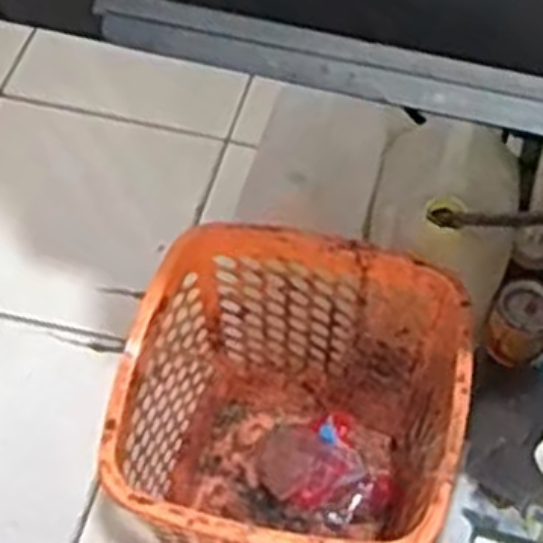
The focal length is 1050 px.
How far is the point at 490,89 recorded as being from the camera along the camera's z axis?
0.477m

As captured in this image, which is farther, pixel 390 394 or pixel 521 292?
pixel 390 394

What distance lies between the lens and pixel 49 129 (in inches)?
56.97

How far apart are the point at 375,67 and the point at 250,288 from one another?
0.491 metres

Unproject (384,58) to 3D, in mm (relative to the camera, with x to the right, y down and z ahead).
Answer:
(53, -100, 482)

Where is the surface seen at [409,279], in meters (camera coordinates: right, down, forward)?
(0.117, 0.006, 0.885)

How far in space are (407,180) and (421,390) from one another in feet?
0.642

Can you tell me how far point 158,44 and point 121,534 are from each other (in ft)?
2.140

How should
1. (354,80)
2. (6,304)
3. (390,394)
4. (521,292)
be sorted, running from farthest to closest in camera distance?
(6,304) > (390,394) > (521,292) > (354,80)

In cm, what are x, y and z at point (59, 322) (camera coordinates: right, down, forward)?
(-23.2, 5.5, 118.7)

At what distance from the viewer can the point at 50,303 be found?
1.199 m

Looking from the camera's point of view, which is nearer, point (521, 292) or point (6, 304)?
point (521, 292)

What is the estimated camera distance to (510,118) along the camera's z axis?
47.4 centimetres

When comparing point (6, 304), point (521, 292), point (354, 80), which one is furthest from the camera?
point (6, 304)

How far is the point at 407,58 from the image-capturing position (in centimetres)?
48.1

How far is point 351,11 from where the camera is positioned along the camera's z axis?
489 millimetres

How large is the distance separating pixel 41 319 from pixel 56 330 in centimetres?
2.6

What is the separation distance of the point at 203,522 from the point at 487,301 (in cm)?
32.8

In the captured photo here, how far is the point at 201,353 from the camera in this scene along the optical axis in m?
1.001

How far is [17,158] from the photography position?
144.6 centimetres

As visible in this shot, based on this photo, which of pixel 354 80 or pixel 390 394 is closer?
pixel 354 80

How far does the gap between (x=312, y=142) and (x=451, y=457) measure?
320 mm

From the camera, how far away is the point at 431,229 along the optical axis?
89.7 cm
